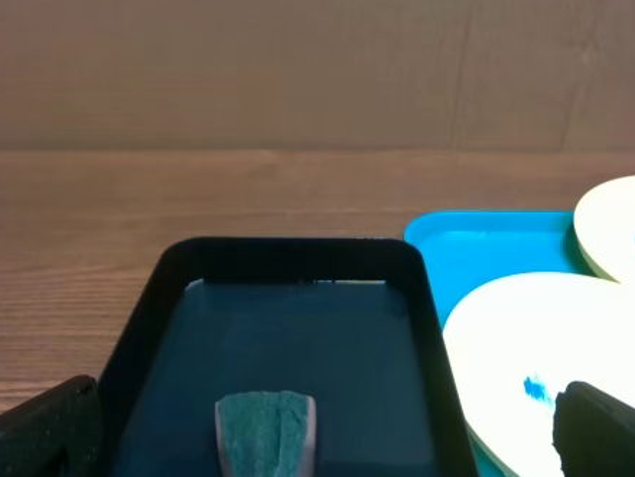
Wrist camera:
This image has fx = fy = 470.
> What three-part shift, in the hand's frame, reaches the sponge (metres)?
Left: 0.034 metres; down: 0.116 metres; forward: 0.101 metres.
